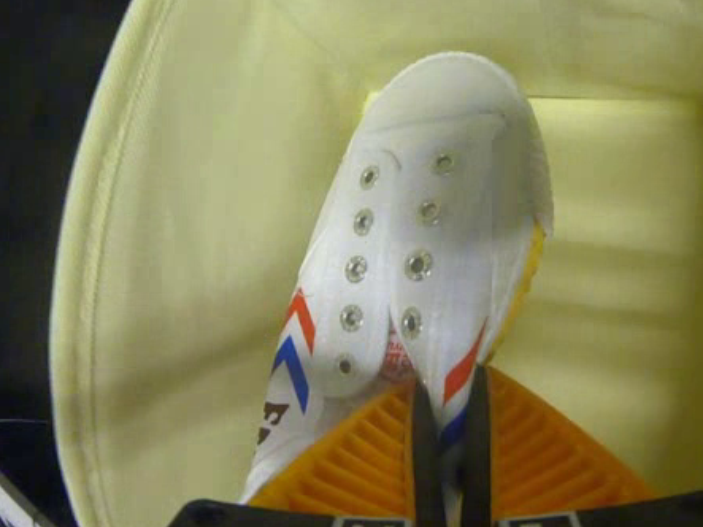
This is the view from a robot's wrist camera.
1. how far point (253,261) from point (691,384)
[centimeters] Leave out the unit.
19.5
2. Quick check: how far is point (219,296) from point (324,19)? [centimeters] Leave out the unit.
12.3
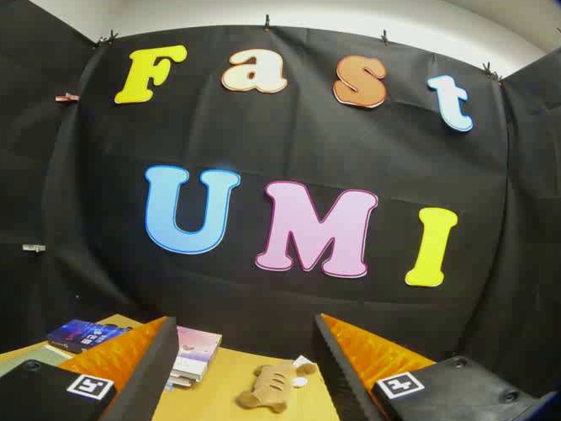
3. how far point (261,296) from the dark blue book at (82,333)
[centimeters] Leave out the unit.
57.6
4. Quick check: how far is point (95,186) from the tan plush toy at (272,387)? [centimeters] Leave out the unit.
104.3
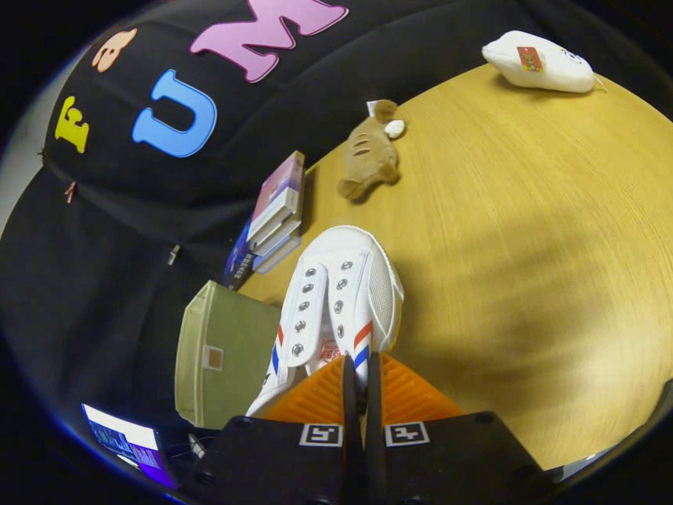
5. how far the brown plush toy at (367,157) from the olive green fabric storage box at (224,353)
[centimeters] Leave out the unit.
41.9
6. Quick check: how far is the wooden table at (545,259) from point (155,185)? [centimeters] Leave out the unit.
123.9
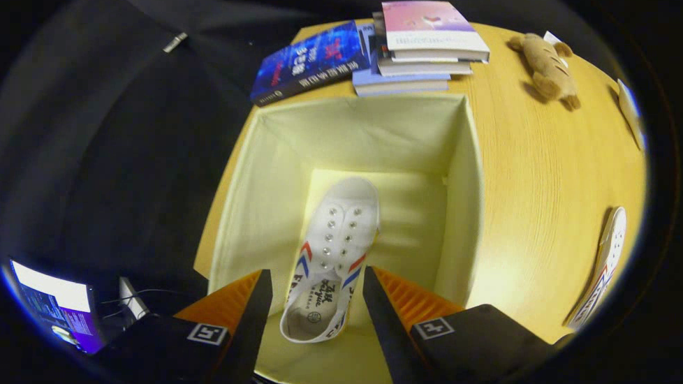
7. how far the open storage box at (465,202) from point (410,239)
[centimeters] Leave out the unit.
12.7
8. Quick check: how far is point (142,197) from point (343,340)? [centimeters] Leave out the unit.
71.5
